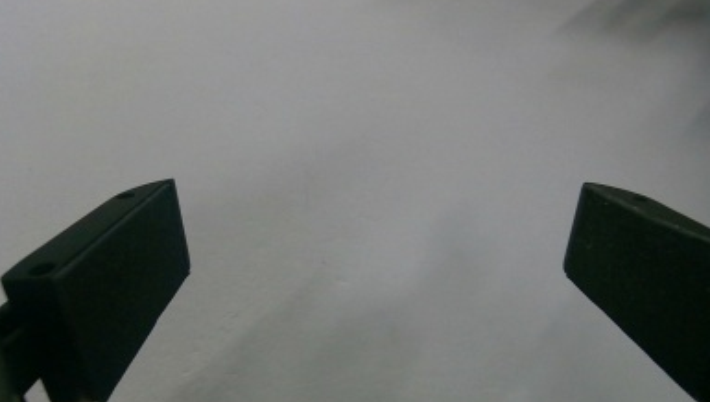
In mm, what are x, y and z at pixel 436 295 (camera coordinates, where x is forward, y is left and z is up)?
(139, -28, -33)

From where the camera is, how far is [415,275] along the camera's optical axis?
14.4 cm

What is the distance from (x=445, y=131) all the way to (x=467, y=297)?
0.082 m

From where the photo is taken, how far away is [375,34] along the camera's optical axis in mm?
235

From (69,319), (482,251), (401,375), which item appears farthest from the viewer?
(482,251)

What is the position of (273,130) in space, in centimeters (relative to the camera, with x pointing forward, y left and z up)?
(18.5, 3.8, 3.3)

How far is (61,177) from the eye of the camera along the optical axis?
0.538ft

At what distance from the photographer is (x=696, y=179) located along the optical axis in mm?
175

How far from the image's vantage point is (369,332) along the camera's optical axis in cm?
13.1

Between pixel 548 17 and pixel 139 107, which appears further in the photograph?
pixel 548 17

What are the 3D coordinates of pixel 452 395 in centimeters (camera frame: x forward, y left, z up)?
(12.0, -2.9, -5.9)

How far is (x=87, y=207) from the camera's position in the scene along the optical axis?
156 millimetres

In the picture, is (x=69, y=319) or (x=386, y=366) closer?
(x=69, y=319)

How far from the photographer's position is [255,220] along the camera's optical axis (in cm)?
15.5

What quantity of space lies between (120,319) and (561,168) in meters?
0.173

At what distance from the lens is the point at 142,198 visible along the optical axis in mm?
81

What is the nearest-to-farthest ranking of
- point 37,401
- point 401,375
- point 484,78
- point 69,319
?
point 69,319, point 37,401, point 401,375, point 484,78

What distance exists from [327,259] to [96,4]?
9.10 inches

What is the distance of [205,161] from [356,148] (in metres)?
0.066

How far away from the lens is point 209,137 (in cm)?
18.1

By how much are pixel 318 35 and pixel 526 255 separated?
16.5 cm

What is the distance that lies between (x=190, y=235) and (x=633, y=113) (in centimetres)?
21.3

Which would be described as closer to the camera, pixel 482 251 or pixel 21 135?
pixel 482 251
